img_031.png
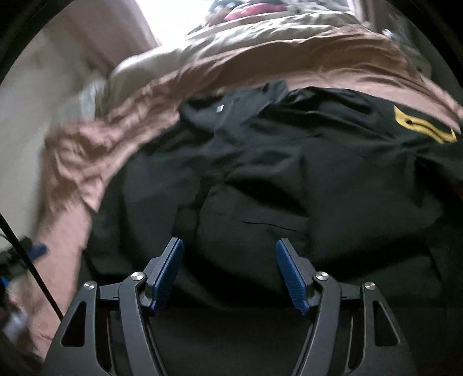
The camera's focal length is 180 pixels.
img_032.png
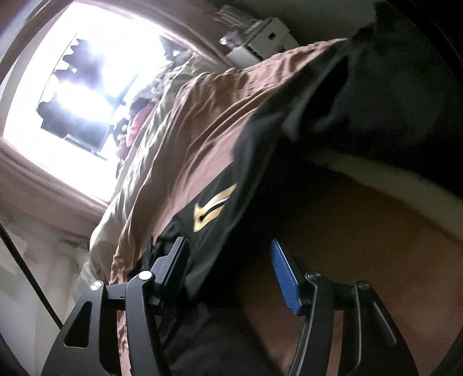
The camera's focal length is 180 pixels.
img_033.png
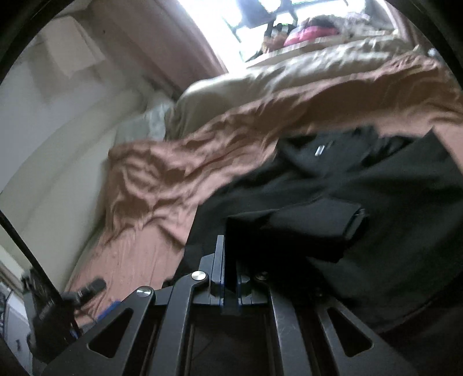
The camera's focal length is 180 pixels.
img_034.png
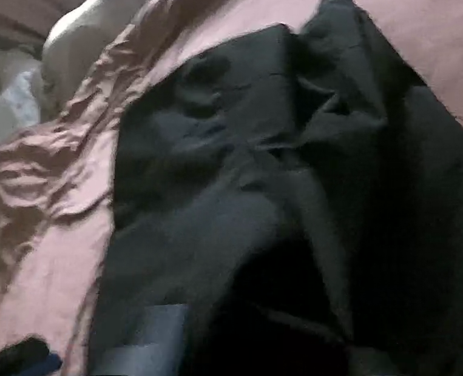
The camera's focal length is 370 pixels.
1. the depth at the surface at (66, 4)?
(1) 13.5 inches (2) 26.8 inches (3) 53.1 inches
3
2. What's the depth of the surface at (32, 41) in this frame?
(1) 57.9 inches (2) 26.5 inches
1
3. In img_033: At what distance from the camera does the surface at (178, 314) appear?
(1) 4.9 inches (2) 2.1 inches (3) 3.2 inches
2
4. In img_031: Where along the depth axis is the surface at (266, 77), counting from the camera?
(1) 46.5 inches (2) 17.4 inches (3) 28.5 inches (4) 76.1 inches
2
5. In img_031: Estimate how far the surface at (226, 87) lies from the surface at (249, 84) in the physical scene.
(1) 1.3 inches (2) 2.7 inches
2
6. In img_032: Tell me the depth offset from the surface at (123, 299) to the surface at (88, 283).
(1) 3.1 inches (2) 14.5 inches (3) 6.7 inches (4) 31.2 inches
4
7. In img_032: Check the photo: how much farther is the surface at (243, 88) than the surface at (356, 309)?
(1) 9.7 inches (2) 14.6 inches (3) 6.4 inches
2
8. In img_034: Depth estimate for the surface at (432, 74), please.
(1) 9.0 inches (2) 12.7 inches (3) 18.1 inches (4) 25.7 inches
1
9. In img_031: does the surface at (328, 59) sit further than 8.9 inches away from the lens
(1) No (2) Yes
2
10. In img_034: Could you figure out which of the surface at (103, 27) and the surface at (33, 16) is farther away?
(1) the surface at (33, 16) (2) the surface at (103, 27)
1
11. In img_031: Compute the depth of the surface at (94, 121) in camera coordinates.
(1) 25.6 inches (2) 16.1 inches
1
